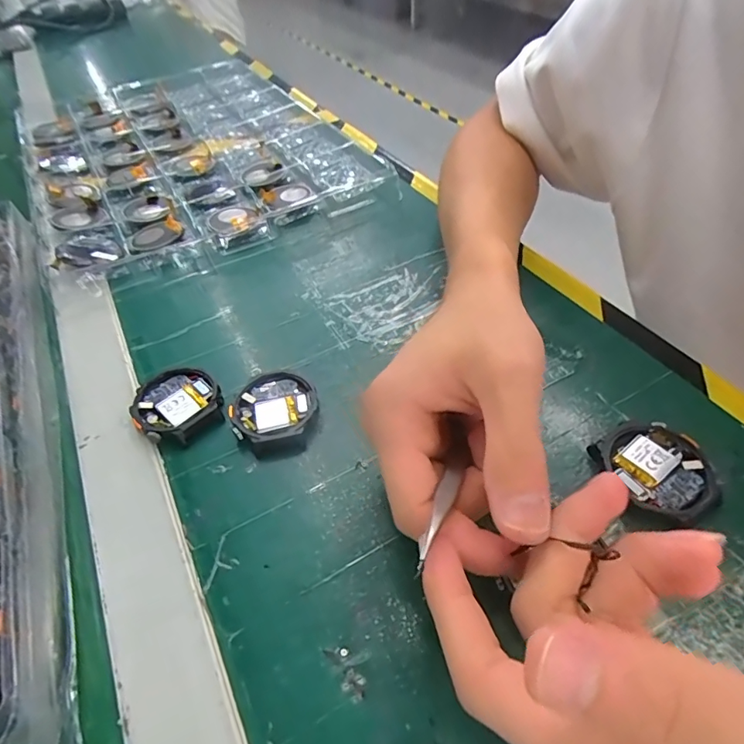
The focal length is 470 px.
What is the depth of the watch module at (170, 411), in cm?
27.9
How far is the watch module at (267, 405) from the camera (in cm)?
27.3
